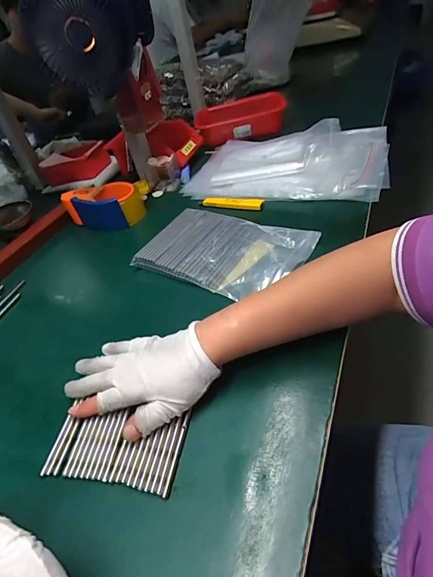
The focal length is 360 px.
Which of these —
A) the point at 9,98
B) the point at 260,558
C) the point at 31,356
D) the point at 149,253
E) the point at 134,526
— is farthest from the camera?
the point at 9,98

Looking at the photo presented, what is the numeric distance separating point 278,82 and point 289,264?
0.895m

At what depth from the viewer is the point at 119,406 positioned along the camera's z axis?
14.06 inches

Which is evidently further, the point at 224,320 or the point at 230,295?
the point at 230,295

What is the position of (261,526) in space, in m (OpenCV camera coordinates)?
(0.034, 0.181, 0.270)

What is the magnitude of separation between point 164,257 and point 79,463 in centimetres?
28.6

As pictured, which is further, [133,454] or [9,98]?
[9,98]

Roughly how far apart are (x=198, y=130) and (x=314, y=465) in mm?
765

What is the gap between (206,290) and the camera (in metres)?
0.478

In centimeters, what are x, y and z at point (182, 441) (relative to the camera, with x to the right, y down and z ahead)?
(-3.1, 14.3, 33.2)

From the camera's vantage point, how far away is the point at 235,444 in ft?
1.039

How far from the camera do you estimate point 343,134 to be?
26.22 inches

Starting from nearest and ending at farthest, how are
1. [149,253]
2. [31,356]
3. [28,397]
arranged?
[28,397]
[31,356]
[149,253]

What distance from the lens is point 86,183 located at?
0.791 meters

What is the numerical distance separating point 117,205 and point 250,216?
9.15 inches

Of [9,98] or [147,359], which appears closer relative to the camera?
[147,359]

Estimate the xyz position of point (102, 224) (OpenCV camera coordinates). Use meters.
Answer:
(-0.215, -0.121, 0.670)

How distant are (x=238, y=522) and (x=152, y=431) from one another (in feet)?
0.359

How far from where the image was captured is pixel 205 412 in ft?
1.135

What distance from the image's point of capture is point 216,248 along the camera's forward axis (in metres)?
0.517

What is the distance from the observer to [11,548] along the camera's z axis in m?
0.230

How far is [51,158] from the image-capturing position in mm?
877

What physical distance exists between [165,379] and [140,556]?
0.136 meters
